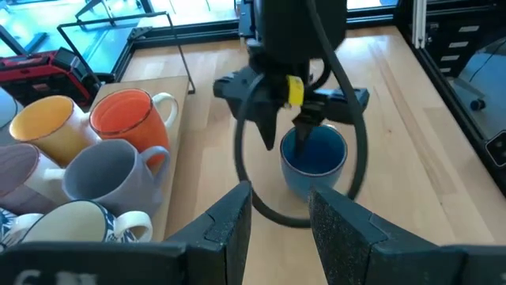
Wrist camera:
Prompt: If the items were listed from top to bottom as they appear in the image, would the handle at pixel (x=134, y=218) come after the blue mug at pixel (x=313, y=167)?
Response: yes

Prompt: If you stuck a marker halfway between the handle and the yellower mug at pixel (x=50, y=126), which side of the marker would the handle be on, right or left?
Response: right

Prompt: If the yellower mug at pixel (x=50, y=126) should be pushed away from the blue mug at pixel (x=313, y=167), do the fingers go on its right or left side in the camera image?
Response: right

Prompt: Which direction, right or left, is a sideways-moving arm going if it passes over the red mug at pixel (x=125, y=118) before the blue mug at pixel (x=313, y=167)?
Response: right

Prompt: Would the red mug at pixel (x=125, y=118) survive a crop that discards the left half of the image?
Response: no

